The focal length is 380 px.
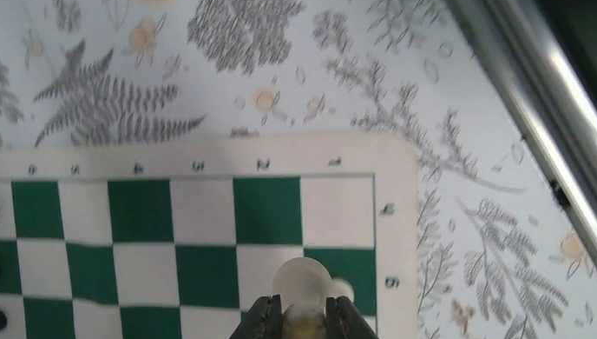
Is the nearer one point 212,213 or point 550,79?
point 550,79

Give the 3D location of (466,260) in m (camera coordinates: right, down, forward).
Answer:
(0.083, 0.045, 0.184)

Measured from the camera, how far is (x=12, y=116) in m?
0.228

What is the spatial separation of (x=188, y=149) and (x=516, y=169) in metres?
0.166

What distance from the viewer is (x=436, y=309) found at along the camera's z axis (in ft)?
0.616

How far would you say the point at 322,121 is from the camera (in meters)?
0.192

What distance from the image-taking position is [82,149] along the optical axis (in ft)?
0.717

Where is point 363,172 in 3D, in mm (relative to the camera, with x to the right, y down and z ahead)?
(32, 2, 189)

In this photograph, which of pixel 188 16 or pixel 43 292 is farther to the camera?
pixel 43 292

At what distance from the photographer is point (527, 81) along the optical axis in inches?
6.82

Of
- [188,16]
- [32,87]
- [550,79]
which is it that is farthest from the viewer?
[32,87]

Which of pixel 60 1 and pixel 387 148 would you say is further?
pixel 60 1

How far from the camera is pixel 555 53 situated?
6.64 inches

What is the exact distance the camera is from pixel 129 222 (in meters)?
0.216

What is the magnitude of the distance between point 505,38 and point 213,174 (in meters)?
0.157

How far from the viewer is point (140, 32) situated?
0.209 m

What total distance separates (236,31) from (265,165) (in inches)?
2.82

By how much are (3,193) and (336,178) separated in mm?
208

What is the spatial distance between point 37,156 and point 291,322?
8.18 inches

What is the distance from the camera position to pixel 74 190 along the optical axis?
22.2 cm

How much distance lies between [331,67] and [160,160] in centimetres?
10.6

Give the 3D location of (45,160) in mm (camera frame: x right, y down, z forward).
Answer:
(-153, -5, 224)

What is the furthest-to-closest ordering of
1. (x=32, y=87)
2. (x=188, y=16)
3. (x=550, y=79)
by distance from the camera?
(x=32, y=87)
(x=188, y=16)
(x=550, y=79)
